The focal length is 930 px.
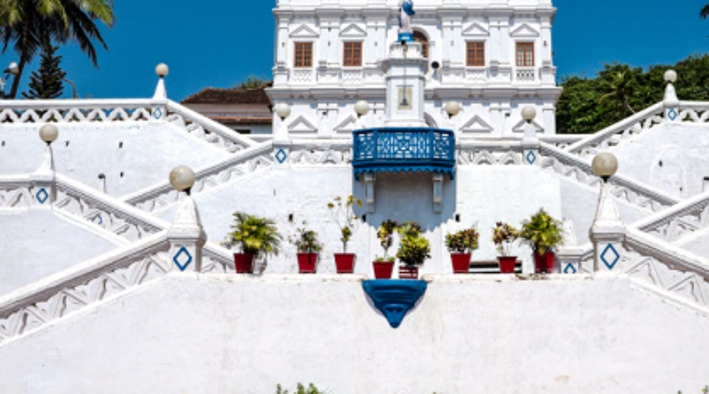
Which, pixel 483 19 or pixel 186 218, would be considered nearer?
pixel 186 218

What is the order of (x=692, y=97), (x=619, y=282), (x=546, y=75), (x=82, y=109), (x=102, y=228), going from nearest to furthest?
1. (x=619, y=282)
2. (x=102, y=228)
3. (x=82, y=109)
4. (x=546, y=75)
5. (x=692, y=97)

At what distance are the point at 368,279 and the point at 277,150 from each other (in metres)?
9.42

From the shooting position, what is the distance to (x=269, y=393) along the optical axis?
1333cm

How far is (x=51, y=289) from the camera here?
549 inches

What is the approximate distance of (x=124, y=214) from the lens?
769 inches

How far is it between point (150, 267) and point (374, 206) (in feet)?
26.6

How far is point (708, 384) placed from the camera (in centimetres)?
1277

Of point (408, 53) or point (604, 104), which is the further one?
point (604, 104)

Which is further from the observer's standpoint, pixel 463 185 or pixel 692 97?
pixel 692 97

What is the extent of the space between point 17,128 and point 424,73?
13.0 metres

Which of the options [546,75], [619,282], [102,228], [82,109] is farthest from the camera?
[546,75]

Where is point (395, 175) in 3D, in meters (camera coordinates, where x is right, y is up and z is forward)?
(0.97, 0.50, 21.47)

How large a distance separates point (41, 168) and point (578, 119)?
3977cm

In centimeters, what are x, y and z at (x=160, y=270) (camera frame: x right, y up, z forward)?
(-282, -107, 1404)

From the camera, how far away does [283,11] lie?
4415 cm

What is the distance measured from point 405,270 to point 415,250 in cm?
45

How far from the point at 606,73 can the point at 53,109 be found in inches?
1462

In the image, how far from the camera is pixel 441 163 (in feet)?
68.0

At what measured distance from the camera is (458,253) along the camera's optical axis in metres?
15.1

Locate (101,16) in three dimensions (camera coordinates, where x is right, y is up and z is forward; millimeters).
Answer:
(-9569, 6923, 35971)

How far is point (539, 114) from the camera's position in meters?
40.2

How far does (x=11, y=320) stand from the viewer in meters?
13.9
